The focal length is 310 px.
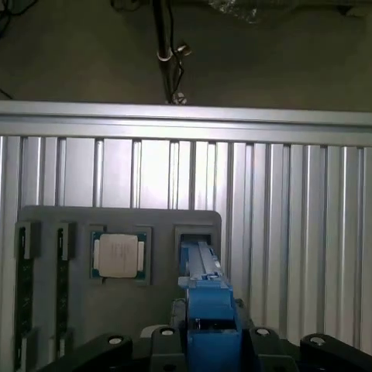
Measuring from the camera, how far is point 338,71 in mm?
1170

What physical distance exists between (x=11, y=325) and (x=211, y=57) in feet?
3.546

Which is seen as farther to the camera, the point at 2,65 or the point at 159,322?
the point at 2,65

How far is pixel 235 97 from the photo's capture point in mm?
1138

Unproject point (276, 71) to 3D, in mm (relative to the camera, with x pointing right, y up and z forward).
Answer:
(341, 432, 1154)

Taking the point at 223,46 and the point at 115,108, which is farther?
the point at 223,46

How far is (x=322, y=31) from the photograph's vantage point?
1.178 m

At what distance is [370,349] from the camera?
0.320 meters

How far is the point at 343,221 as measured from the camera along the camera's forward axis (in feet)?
1.066

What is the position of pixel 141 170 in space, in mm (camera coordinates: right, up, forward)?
(-46, 17, 319)

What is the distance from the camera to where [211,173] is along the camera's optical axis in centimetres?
32.2

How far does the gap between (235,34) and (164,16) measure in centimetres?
89.2

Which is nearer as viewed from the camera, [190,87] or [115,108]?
[115,108]

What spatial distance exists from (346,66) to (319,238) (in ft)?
3.622

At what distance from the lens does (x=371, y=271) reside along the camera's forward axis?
0.323m

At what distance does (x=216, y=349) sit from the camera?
0.099m

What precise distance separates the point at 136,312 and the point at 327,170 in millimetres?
249
